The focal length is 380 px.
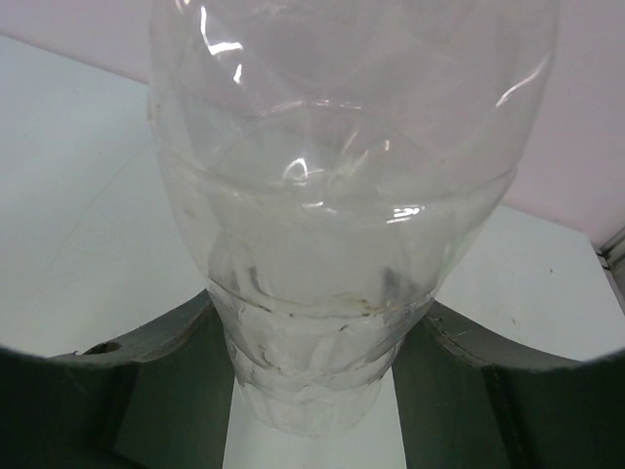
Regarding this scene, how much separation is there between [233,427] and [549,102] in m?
0.539

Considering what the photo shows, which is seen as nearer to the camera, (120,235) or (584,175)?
(120,235)

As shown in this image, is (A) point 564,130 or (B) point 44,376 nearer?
(B) point 44,376

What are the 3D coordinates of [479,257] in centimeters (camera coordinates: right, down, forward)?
(21.6, 2.7, 50.8)

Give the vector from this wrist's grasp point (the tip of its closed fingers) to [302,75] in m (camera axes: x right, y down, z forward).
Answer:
(-0.013, -0.169, 0.210)

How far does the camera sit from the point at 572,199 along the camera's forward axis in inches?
23.30

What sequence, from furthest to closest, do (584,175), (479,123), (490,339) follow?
(584,175) → (479,123) → (490,339)

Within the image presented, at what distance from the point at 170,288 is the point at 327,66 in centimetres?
26.1

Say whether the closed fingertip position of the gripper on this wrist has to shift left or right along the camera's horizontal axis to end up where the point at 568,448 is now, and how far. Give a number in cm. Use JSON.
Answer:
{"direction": "right", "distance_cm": 3.1}

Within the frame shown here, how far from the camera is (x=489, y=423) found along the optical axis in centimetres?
6.0

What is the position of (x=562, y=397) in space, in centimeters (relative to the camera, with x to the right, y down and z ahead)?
(3.0, 1.9, 4.6)

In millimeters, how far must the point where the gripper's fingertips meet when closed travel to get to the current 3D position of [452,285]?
352

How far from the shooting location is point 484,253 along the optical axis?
51.6 centimetres

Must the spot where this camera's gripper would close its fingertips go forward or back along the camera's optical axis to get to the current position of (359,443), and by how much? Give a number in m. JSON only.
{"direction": "forward", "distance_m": 0.157}

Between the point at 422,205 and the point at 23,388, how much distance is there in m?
0.377

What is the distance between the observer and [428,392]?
3.52 inches

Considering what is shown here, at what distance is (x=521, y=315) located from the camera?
0.453 meters

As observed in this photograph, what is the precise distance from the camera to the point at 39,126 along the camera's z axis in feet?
1.550

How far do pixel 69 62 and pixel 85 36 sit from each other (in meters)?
0.051

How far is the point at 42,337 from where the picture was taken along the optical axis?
302 mm

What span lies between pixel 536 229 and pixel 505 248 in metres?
0.100

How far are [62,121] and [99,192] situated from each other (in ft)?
0.496

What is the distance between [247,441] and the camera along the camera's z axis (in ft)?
0.942

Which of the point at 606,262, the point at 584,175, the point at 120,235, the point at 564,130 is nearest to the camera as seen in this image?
the point at 120,235

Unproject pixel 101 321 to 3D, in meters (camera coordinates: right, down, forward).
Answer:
(-0.184, 0.072, 0.323)

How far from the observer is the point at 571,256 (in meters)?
0.563
